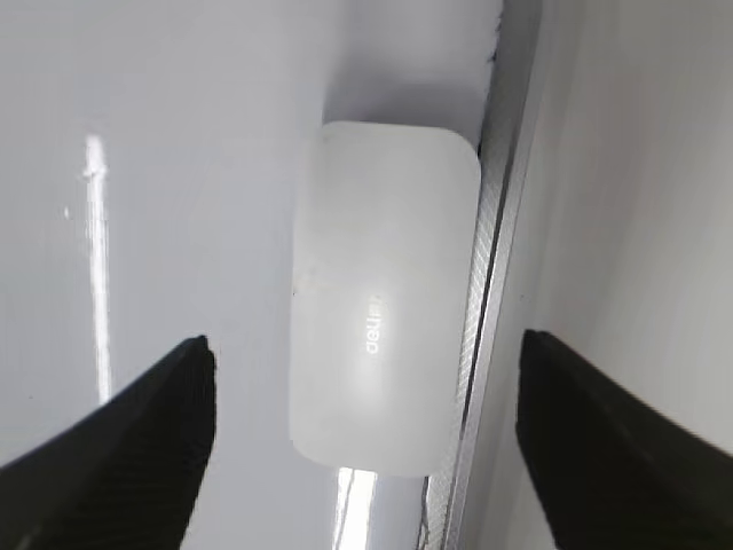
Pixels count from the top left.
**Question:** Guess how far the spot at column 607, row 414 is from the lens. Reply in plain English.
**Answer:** Somewhere near 8.5 cm.

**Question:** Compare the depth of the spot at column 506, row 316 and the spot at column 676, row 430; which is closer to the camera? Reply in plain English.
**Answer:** The nearer one is the spot at column 676, row 430.

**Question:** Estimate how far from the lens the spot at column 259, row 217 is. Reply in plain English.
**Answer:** It's about 23.1 cm away.

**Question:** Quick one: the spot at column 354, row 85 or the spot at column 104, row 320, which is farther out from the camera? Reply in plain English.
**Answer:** My answer is the spot at column 104, row 320.

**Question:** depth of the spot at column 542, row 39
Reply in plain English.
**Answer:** It's roughly 20.4 cm from the lens.

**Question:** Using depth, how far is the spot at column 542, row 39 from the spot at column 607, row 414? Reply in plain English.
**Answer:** Somewhere around 15.8 cm.

